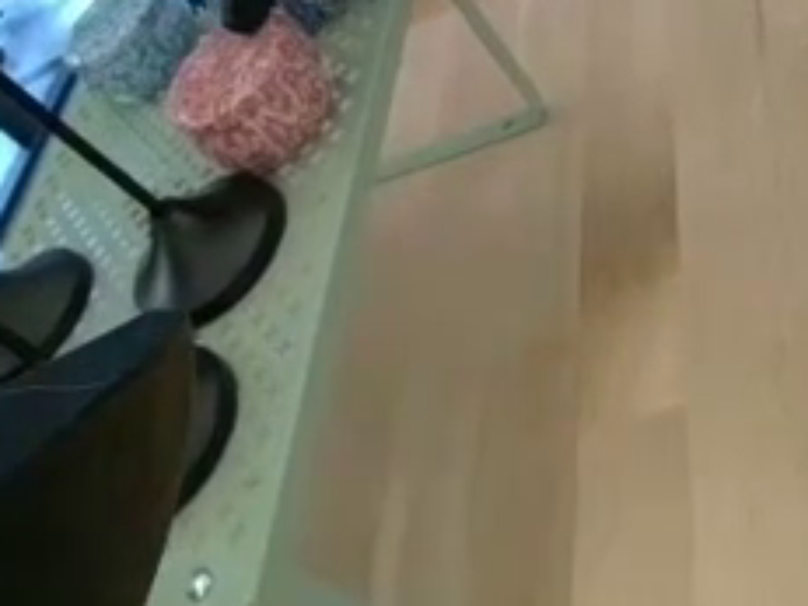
the small pink woven ball at (250, 96) how wide
Tell me briefly. -> 0.059 metres or so.
From where this photo was taken, how far away is the black candle stick holder at (218, 225)? Answer in a sentence. -> It's about 0.420 metres away.
How far away from the viewer does the small pink woven ball at (250, 96) sit? Answer in a sentence. -> It's about 0.422 metres away.
